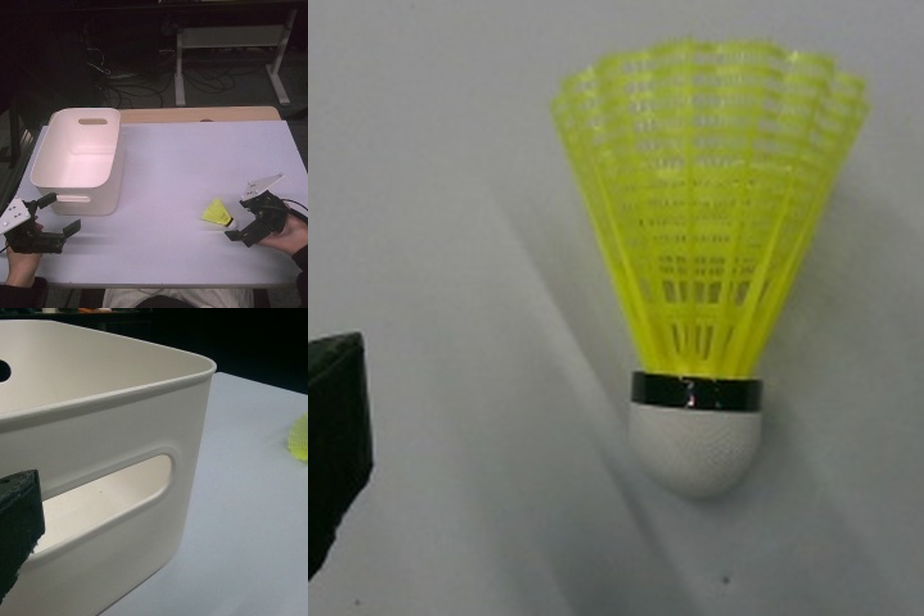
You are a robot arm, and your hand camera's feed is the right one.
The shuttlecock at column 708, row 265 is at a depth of 11.4 cm.
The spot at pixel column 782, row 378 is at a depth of 13.9 cm.
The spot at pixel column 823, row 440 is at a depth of 13.4 cm.
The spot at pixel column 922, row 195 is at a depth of 15.3 cm.
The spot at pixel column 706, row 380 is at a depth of 11.5 cm.
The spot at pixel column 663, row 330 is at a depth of 11.8 cm.
